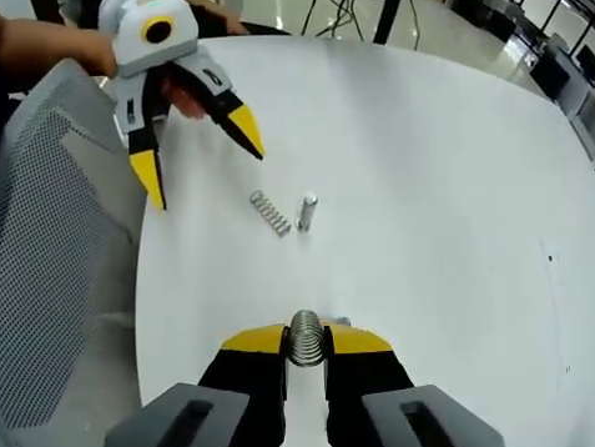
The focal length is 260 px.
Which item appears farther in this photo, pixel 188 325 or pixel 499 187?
pixel 499 187

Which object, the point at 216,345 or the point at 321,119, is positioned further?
the point at 321,119

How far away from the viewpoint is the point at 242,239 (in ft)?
0.854

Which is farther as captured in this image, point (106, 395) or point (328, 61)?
point (328, 61)

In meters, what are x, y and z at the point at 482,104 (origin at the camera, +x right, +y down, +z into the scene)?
(0.391, -0.246, 0.414)

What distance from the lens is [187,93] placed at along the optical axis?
22.3cm

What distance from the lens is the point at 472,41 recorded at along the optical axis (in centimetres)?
229.3

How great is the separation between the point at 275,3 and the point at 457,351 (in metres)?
2.897

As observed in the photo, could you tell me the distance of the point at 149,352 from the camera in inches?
8.04

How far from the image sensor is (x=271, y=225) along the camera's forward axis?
0.269 metres

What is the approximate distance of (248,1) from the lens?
1.922m

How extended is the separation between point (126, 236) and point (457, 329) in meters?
0.421

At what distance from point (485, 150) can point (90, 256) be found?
592 millimetres

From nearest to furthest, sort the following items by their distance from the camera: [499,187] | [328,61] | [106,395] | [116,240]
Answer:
[106,395] < [116,240] < [499,187] < [328,61]

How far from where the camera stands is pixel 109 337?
0.225 meters

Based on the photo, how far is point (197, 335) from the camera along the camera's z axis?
217 millimetres

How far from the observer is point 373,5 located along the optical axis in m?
2.132

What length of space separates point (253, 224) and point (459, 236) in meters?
0.247

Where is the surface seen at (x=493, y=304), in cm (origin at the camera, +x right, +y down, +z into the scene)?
(24.3, 10.3, 25.1)

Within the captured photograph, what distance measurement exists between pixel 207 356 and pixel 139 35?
0.275 metres

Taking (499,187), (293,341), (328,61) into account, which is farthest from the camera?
(328,61)

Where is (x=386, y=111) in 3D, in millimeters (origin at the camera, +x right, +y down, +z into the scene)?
(134, -168, 358)

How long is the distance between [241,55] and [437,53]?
8.039ft
